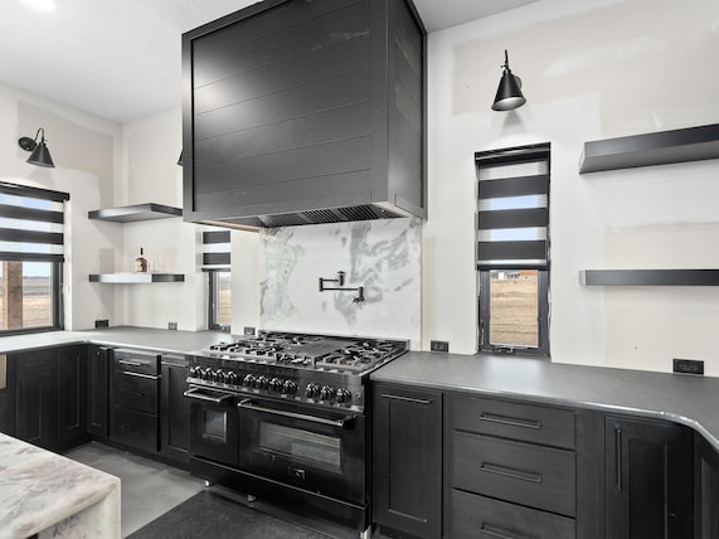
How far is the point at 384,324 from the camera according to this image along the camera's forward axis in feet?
8.97

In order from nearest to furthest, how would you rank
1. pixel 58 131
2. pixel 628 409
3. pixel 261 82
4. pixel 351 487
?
1. pixel 628 409
2. pixel 351 487
3. pixel 261 82
4. pixel 58 131

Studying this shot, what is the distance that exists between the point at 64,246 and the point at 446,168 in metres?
3.85

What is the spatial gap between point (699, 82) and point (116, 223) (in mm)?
5116

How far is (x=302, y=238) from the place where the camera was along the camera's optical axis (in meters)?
3.08

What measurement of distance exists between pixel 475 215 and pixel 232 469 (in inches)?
92.7

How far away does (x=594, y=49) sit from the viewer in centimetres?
217

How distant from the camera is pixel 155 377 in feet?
9.47

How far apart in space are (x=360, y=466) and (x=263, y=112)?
2257 mm

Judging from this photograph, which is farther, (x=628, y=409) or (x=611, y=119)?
(x=611, y=119)

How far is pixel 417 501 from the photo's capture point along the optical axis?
6.43ft

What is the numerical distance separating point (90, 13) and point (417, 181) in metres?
2.43

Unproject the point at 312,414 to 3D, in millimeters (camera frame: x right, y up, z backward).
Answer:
(-269, -851, -2170)

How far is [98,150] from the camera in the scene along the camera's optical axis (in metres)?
4.07

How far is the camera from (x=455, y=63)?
8.39ft

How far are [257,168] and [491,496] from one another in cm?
234

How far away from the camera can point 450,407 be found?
1.89 m

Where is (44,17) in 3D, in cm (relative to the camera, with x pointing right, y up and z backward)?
(-211, 169, -256)

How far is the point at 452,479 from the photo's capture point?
1881 millimetres

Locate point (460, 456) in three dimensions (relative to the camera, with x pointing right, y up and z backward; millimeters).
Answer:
(517, -955, -1866)

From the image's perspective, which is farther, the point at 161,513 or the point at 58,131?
the point at 58,131

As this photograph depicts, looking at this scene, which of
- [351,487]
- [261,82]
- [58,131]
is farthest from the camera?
[58,131]

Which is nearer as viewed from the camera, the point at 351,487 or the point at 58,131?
the point at 351,487
